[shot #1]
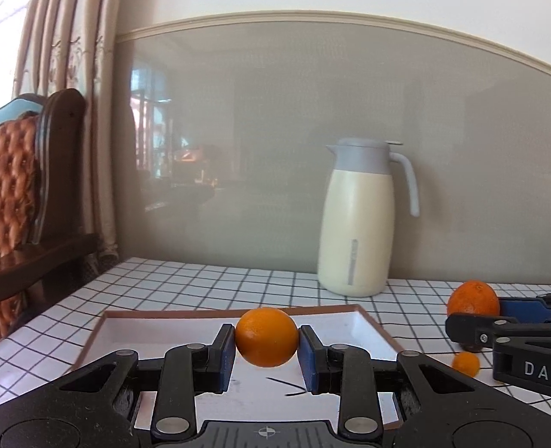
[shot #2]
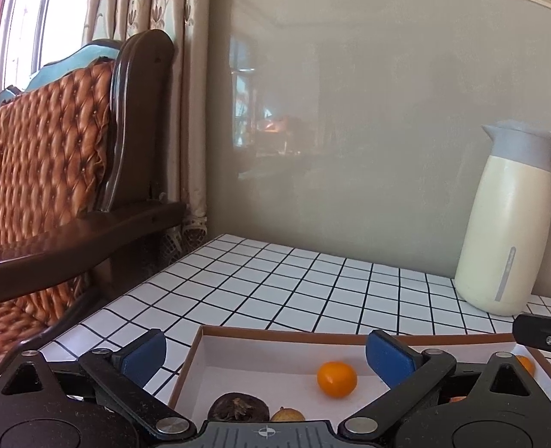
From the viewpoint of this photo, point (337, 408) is 8.9 inches away.
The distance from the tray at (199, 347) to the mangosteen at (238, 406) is 2.6 inches.
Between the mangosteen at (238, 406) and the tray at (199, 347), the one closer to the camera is the mangosteen.
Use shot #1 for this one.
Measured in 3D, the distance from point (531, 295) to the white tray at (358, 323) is 19.4 inches.
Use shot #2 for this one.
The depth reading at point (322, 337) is 10.1 inches.
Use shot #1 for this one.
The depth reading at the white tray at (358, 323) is 15.8 inches.
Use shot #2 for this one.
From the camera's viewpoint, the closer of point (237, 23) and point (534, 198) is point (534, 198).
